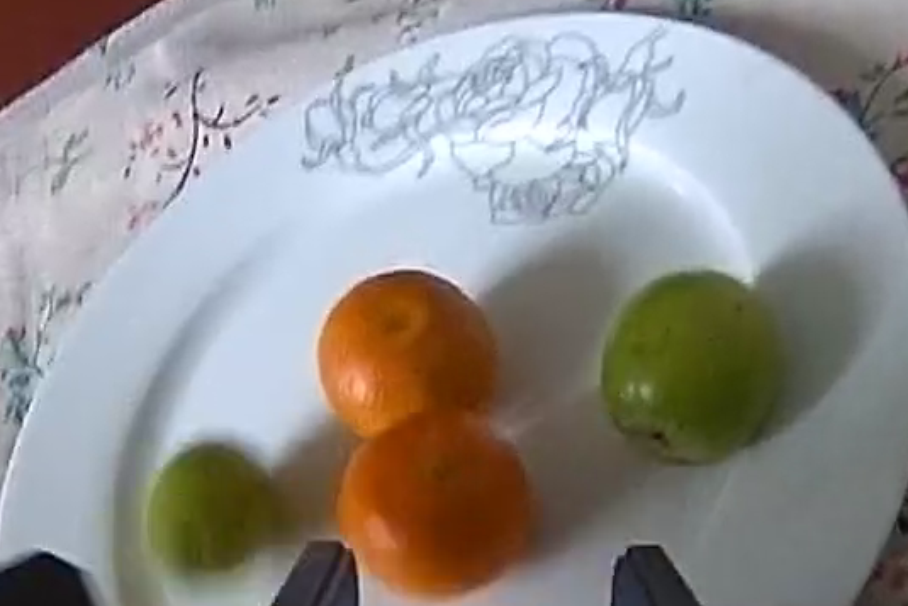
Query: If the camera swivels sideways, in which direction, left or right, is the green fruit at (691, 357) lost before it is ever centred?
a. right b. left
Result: b
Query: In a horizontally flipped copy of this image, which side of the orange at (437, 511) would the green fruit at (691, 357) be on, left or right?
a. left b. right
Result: a
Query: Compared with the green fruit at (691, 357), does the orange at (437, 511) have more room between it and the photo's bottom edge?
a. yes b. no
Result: b
